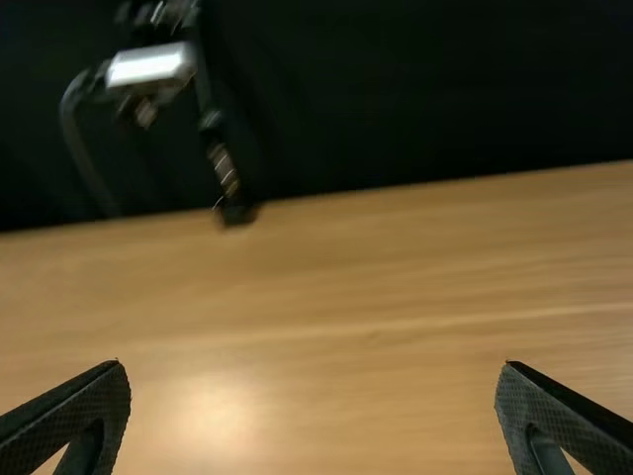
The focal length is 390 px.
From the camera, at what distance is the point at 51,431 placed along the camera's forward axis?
0.226 ft

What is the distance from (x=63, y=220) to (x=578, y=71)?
94.6cm

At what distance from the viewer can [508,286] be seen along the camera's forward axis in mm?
446

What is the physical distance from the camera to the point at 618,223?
0.48m

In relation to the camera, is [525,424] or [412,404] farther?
[412,404]

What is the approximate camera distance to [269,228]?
23.00 inches

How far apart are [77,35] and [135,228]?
11.72 inches

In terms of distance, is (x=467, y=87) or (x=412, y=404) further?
(x=467, y=87)

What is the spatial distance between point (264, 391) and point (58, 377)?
267 millimetres

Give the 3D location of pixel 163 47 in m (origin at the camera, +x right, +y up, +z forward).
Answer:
(-0.146, 0.191, 0.380)

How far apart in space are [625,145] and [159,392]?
777 millimetres

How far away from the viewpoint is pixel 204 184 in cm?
73.4

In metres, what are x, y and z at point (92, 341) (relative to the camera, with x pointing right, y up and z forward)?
(-0.284, -0.134, 0.496)

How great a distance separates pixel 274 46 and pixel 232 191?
0.23 m

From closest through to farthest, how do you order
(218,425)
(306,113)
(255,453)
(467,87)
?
(255,453) < (218,425) < (467,87) < (306,113)

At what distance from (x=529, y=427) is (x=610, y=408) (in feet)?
1.20

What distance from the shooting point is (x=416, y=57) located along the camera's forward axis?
0.56 m

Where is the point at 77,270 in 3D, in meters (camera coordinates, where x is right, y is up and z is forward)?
(-0.364, -0.049, 0.596)

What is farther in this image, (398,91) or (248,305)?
(398,91)

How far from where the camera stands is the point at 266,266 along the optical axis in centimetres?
53.3

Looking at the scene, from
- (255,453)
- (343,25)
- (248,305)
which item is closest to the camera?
(255,453)

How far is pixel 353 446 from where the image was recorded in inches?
14.14

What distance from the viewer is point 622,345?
1.240ft
